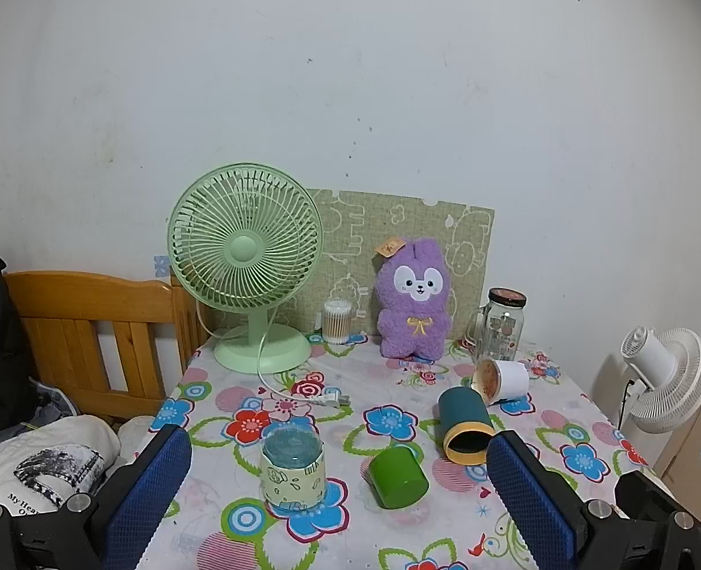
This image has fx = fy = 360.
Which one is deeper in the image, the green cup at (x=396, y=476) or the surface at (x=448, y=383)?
surface at (x=448, y=383)
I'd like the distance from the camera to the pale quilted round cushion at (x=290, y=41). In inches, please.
not in frame
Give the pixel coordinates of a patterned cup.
(x=293, y=472)
